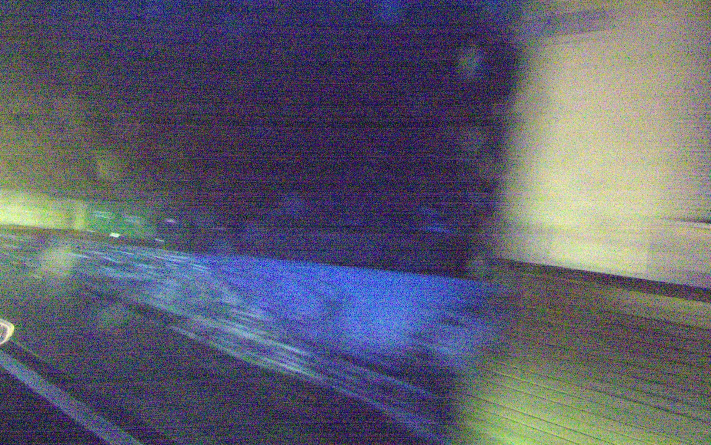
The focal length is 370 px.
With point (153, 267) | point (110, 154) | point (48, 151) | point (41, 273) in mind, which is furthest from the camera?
point (110, 154)

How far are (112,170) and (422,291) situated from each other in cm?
1449

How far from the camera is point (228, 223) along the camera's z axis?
1325cm

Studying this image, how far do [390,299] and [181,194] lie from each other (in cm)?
1092

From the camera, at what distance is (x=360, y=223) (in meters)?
13.8

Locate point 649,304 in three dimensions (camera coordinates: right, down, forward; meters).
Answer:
(1.58, 0.37, 1.97)

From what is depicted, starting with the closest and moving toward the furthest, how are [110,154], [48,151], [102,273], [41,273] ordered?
[41,273]
[102,273]
[48,151]
[110,154]

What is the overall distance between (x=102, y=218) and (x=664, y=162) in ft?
50.2

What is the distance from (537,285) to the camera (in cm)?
223

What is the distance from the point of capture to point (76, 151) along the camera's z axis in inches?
634

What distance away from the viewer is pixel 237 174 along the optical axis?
16.0m

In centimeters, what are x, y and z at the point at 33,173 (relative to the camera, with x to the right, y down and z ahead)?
(-1260, -222, 1425)

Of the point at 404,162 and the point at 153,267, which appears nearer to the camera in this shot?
the point at 153,267

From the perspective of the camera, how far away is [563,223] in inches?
130

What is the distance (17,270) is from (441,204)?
510 inches

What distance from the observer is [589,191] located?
324 cm

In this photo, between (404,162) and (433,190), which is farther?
(404,162)

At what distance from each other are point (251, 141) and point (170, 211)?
6.51 metres

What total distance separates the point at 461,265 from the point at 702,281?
34.9 feet

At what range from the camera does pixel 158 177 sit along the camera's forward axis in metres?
14.8

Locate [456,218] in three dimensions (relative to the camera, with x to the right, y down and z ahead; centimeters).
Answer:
(385, -53, 1420)

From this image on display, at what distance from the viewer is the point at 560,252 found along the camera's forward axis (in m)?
3.30
